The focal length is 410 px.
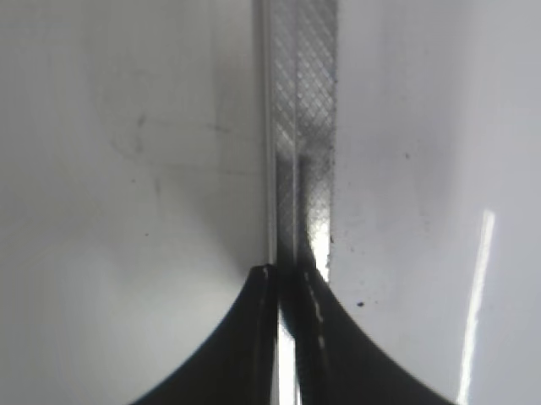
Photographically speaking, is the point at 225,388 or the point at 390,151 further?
the point at 390,151

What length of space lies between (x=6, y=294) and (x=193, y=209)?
58mm

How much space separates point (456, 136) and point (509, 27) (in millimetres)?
31

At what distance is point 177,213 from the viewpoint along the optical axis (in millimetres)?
117

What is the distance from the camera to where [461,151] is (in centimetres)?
11.9

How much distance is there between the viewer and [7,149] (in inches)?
4.16

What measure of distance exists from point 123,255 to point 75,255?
1.3cm

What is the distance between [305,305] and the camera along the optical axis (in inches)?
3.72

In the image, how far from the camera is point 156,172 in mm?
112

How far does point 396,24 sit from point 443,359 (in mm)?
111

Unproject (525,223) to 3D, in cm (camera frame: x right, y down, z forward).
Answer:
(7.9, 1.1, 13.0)

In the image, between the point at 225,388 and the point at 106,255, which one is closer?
the point at 225,388

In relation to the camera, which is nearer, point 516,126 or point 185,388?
point 185,388

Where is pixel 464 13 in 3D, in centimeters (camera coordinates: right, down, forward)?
(5.0, -4.5, 10.7)

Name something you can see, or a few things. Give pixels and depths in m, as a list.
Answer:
- frame strip [300, 126]: 0.111 m

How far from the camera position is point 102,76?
0.338ft

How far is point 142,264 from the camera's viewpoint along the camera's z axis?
0.395 ft

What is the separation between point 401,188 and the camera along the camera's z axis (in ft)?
0.397
